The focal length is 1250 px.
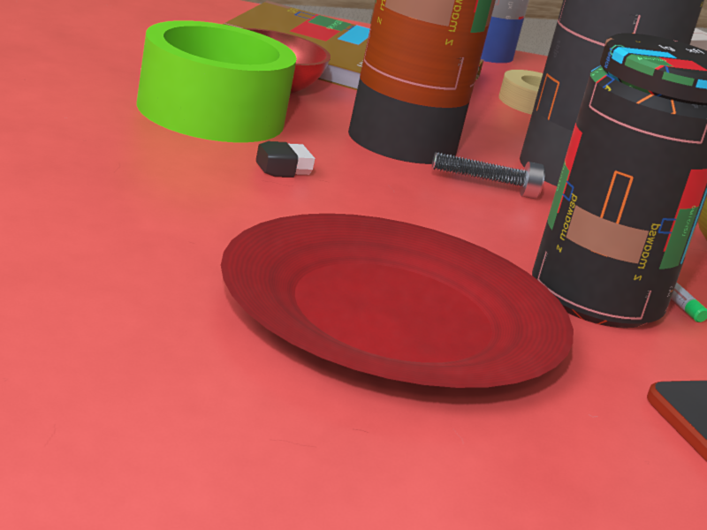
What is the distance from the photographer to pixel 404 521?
0.466 meters

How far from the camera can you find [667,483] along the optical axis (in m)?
0.528

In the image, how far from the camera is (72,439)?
0.471 meters

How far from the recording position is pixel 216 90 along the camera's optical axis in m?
0.771

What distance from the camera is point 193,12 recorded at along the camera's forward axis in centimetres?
104.5

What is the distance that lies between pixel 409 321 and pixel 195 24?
0.329 metres

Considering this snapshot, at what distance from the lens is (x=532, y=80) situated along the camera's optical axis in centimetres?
101.2

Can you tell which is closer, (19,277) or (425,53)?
(19,277)

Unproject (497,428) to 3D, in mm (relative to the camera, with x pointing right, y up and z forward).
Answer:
(63, -71, 540)

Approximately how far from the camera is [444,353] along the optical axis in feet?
1.914

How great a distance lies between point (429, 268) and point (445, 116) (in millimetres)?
184

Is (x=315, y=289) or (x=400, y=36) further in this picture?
(x=400, y=36)

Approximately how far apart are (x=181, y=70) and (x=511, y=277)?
25.5 centimetres

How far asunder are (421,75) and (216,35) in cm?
14.8

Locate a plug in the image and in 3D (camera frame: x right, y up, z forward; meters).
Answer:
(284, 159), at (-0.041, 0.063, 0.745)

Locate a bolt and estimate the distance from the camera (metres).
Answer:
(495, 173), 0.798 metres

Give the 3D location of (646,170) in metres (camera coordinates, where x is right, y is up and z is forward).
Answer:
(0.144, 0.046, 0.613)

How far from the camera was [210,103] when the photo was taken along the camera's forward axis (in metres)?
0.774

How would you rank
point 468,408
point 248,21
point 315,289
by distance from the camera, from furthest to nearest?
point 248,21
point 315,289
point 468,408
